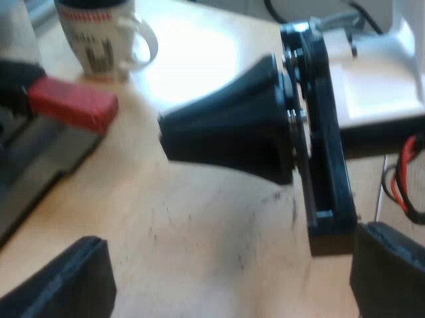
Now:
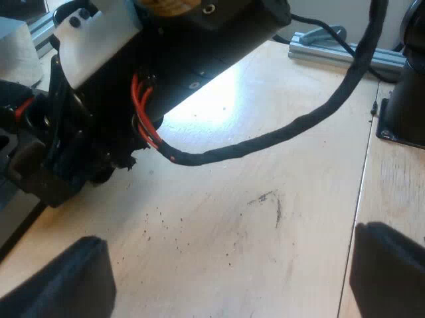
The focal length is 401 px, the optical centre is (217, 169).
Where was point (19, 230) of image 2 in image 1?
[14, 223]
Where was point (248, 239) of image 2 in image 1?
[262, 240]
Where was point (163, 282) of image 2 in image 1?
[171, 285]
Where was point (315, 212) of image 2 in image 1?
hidden
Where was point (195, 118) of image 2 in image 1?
hidden
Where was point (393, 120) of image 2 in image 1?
hidden
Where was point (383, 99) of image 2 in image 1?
hidden
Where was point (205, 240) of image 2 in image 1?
[216, 239]
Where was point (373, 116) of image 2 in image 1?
hidden
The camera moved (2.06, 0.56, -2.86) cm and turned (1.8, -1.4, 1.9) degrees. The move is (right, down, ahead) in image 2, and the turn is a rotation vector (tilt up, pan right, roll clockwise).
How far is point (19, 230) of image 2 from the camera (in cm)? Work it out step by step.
In image 1: (14, 223)
Lens distortion: small
Without the rotation = (14, 223) rotated by (-1.8, 1.4, -1.9) degrees = (27, 242)
Disparity in y = 242 - 230 = 12 px
Pixels from centre = 242 - 169 = 73 px
Depth = (focal length · move down - pixels from centre · move ahead) / disparity = (401 · 0.56 - 73 · (-2.86)) / 12 = (224.56 - (-208.78)) / 12 = 433.34 / 12 = 36.1 cm
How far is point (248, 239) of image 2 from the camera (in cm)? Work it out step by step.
In image 1: (262, 240)
Lens distortion: small
Without the rotation = (262, 240) rotated by (-1.8, 1.4, -1.9) degrees = (275, 252)
Disparity in x = 275 - 248 = 27 px
Pixels from centre = 275 - 217 = 58 px
Depth = (focal length · move right - pixels from centre · move ahead) / disparity = (401 · 2.06 - 58 · (-2.86)) / 27 = (826.06 - (-165.88)) / 27 = 991.94 / 27 = 36.7 cm
